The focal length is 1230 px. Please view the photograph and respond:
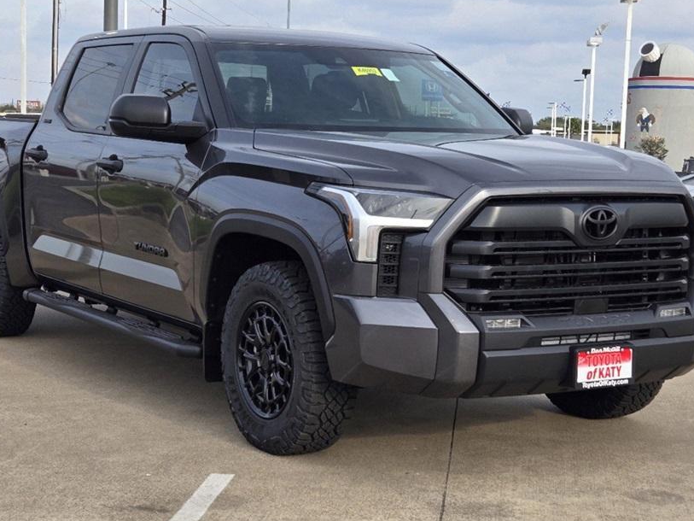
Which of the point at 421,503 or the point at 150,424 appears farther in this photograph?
the point at 150,424

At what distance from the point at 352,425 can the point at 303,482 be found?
3.41 feet

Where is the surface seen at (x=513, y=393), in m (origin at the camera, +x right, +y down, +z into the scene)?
(0.69, 0.55, 5.07)

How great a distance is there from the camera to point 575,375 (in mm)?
5057

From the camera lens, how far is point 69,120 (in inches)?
292

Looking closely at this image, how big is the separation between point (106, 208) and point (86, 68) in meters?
1.26

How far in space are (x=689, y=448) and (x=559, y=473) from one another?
0.86 metres

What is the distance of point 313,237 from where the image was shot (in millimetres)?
5080

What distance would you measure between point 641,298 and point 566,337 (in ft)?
1.65

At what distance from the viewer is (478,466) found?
18.2 feet

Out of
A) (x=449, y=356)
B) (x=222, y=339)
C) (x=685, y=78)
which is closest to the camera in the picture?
(x=449, y=356)

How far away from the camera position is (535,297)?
5006mm

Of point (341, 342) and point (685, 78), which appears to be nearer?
point (341, 342)

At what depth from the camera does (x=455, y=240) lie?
192 inches

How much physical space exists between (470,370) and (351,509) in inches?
28.7

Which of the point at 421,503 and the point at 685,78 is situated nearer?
the point at 421,503

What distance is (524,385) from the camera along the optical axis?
16.6ft

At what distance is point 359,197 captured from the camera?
4.92 meters

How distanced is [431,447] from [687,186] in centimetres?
169

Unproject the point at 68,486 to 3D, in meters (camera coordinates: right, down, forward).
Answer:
(-1.16, 0.94, 5.10)

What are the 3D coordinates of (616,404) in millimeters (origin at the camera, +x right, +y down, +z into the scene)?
(1383, 738, 6291)

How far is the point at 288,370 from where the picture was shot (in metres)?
5.40

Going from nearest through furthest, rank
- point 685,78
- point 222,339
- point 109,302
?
point 222,339 < point 109,302 < point 685,78
